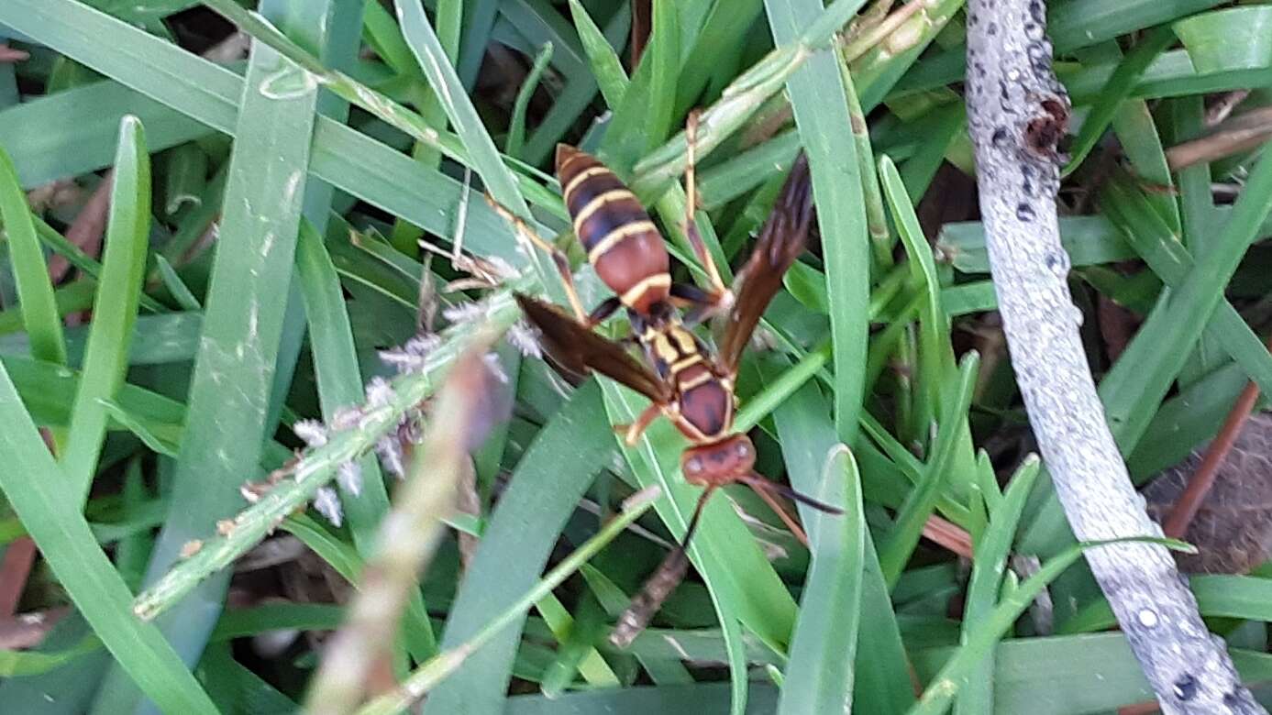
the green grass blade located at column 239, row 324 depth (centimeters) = 8.8
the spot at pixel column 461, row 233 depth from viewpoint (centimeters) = 9.0
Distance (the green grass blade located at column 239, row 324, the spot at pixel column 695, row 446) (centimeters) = 2.5
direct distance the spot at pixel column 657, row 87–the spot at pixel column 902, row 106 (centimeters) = 1.6
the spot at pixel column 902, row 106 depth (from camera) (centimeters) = 9.7
